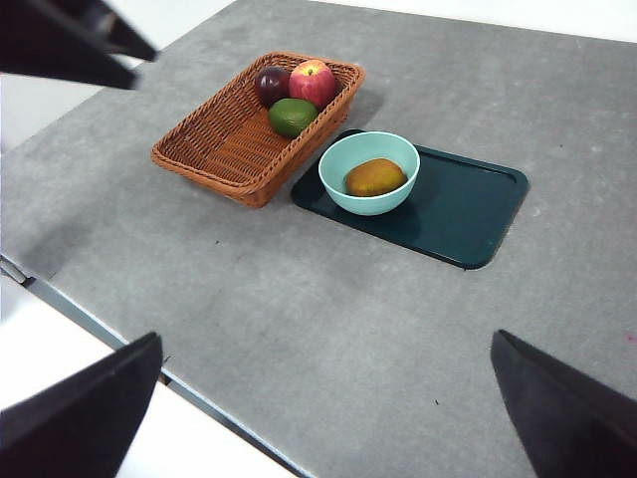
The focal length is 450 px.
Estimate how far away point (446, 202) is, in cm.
55.0
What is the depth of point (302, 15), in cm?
95.0
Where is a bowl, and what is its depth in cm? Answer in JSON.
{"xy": [356, 148], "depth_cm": 57.6}
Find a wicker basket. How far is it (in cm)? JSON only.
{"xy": [224, 146], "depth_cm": 68.1}
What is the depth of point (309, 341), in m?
0.459
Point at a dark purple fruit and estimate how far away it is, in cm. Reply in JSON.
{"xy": [273, 79], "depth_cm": 67.3}
